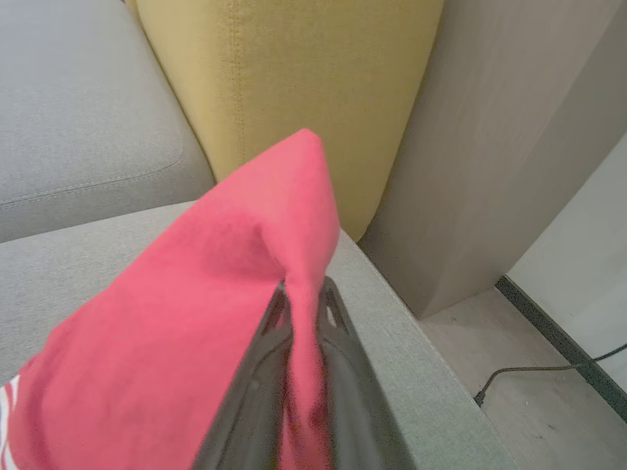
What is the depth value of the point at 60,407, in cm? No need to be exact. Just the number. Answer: 15
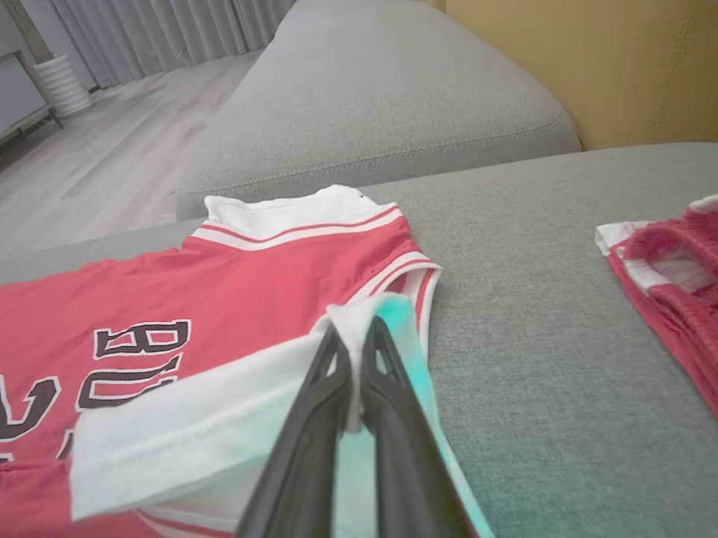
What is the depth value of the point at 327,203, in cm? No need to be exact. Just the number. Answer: 30
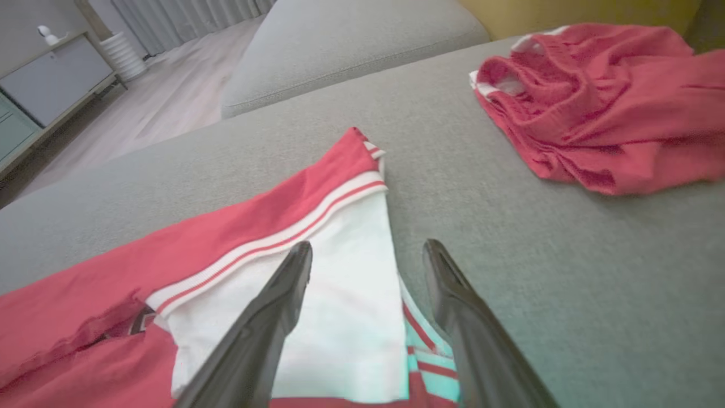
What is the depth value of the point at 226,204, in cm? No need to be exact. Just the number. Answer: 23
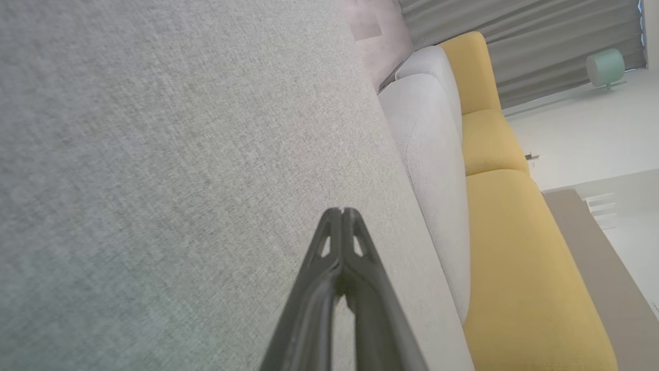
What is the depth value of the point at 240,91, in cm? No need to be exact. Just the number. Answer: 20
